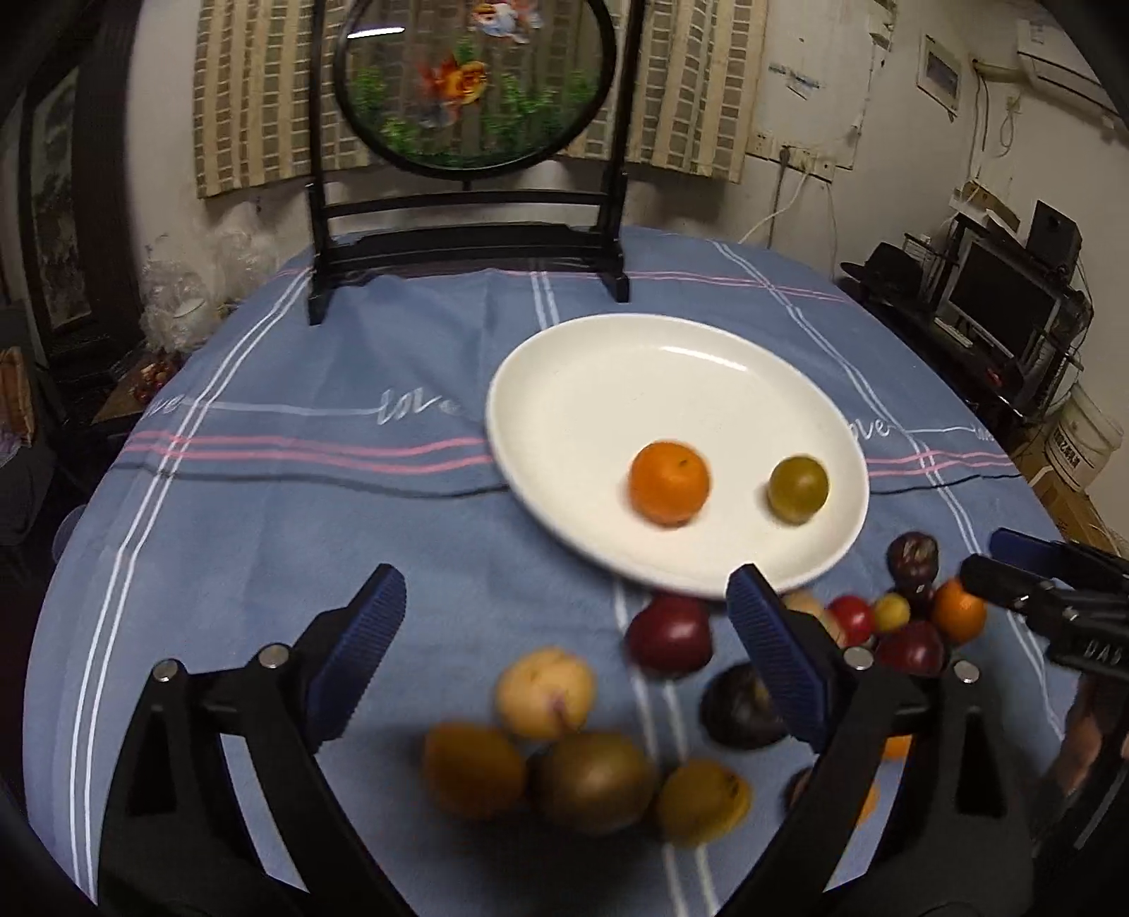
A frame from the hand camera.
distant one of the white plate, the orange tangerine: The white plate.
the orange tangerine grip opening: 46 mm.
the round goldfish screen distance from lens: 318 mm.
